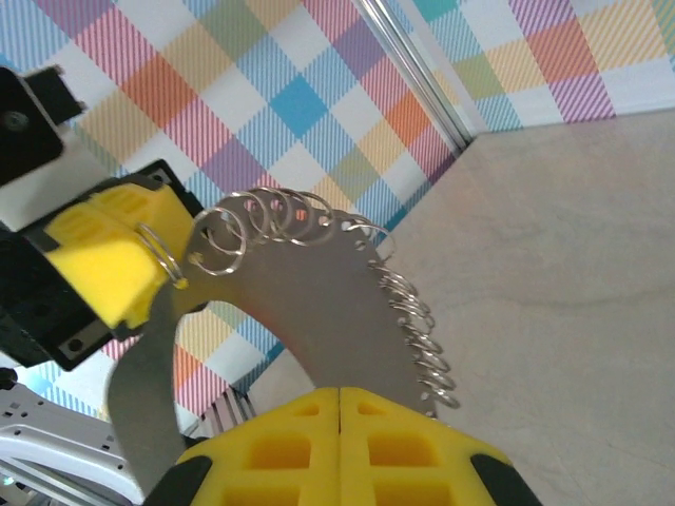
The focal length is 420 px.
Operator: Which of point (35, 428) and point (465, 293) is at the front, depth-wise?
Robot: Point (35, 428).
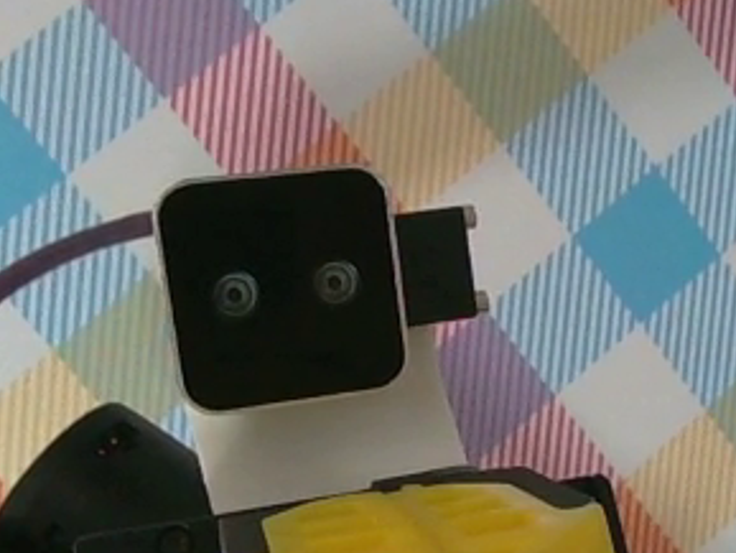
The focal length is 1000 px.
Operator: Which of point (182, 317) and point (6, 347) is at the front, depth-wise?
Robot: Point (182, 317).
